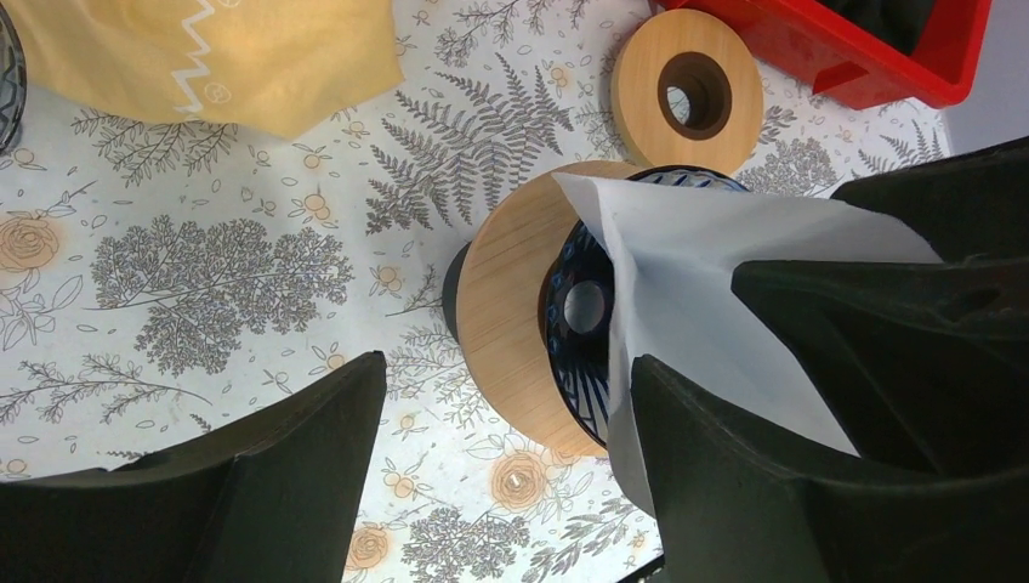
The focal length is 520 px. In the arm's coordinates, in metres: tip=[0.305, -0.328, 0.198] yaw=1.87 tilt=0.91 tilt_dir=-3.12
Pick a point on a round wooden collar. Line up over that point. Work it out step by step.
Round wooden collar: pixel (523, 233)
Where the gripper would land: (468, 346)
Error right in the image ≈ 0.021 m
Error up in the image ≈ 0.042 m
Image right, in the arm's axes = (cos(yaw), sin(yaw)) = (cos(1.87), sin(1.87)) = (-0.295, 0.956)
Image up, in the arm's axes = (-sin(yaw), cos(yaw)) = (-0.956, -0.295)
Move = error right · image right + error up · image up = 0.021 · (-0.295, 0.956) + 0.042 · (-0.956, -0.295) = (-0.046, 0.008) m
Target = tip + move = (0.305, -0.328) + (-0.046, 0.008) = (0.259, -0.320) m
Length of the move = √((-0.046)² + 0.008²) = 0.047 m
Lined up before the move (within 0.02 m)? 0.047 ≥ 0.02, so no
